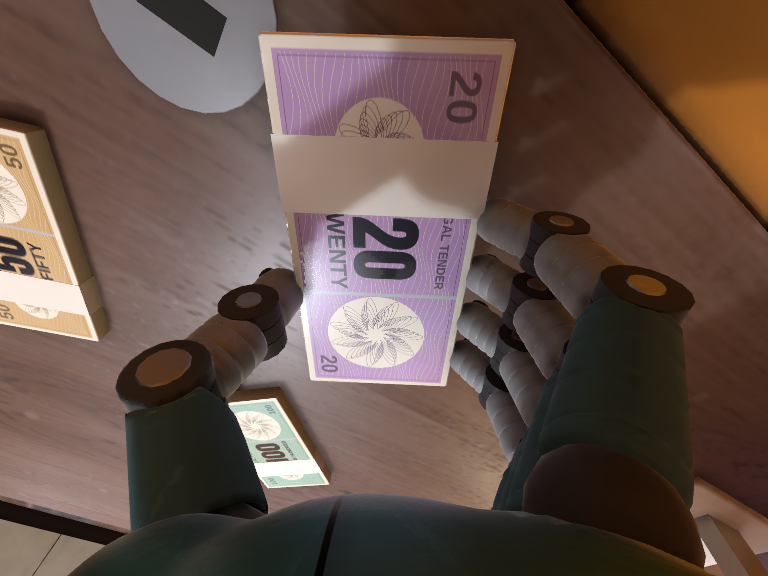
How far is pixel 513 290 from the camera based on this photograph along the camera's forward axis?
0.115 meters

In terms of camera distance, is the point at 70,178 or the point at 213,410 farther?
the point at 70,178

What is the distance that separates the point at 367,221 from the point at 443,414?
0.221m

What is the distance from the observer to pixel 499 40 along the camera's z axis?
9.0 centimetres

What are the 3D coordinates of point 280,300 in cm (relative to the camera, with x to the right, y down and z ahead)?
(-3.8, 0.5, 12.7)

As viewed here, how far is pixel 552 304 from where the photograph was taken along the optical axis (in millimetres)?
106

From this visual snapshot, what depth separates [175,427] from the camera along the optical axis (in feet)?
0.256

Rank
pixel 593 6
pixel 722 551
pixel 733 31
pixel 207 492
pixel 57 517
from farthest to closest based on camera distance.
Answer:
pixel 57 517 > pixel 722 551 > pixel 593 6 > pixel 733 31 > pixel 207 492

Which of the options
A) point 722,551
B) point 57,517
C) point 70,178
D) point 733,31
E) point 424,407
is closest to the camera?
point 733,31

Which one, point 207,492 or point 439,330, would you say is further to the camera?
point 439,330

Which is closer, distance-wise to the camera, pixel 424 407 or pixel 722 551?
pixel 424 407

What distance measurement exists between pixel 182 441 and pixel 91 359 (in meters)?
0.269

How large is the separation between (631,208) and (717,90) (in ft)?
0.235

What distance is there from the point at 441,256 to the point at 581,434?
87 millimetres

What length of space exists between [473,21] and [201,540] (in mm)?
178

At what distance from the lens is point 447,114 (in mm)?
100

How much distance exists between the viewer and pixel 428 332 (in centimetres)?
15.0

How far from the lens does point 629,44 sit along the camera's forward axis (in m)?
0.134

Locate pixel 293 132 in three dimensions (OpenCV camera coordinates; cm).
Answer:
(-2.7, -4.7, 10.4)

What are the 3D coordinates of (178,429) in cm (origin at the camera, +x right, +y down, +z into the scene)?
(-4.6, 3.2, 7.8)

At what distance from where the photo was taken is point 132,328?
248 millimetres

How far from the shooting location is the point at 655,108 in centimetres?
15.4

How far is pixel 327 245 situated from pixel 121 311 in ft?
0.654
